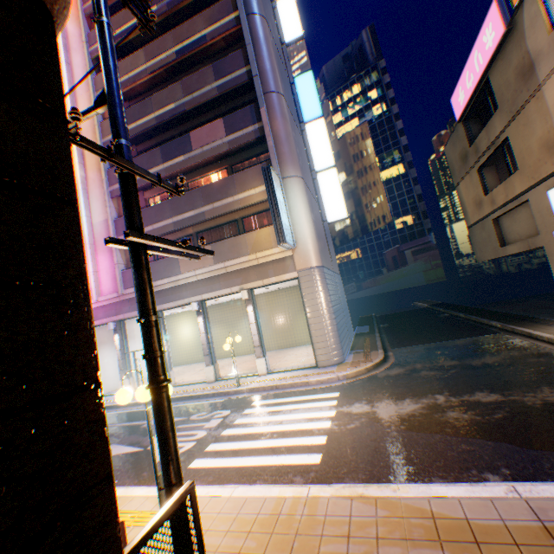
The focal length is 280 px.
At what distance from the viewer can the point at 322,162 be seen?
58.2 ft

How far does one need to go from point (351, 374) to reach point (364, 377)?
1.84ft

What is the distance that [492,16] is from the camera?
10945 millimetres

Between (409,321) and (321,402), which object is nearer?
(321,402)

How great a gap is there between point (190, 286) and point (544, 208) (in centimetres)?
1609

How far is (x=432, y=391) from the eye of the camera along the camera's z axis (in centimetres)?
784

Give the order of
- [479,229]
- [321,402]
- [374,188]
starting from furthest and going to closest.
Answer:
[374,188], [479,229], [321,402]

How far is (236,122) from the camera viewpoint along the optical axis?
46.2 ft

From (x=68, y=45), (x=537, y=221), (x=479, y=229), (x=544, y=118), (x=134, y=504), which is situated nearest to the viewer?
(x=134, y=504)

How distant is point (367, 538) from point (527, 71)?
15.1 m

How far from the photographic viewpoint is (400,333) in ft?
59.0

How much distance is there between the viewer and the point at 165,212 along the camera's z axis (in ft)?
49.9

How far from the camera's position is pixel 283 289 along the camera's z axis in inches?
822

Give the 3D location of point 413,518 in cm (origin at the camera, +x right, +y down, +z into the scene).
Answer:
(174, 308, 353)

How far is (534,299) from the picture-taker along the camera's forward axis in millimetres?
18922

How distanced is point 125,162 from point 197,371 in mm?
17264

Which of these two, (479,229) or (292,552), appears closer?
(292,552)

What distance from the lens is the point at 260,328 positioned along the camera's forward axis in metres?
13.7

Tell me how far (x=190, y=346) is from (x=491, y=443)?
21.5 metres

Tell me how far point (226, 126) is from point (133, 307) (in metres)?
11.1

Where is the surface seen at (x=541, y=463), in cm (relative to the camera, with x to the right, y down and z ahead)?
(410, 289, 430)

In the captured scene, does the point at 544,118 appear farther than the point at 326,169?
No

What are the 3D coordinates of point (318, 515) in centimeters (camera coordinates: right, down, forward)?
(59, 337, 391)
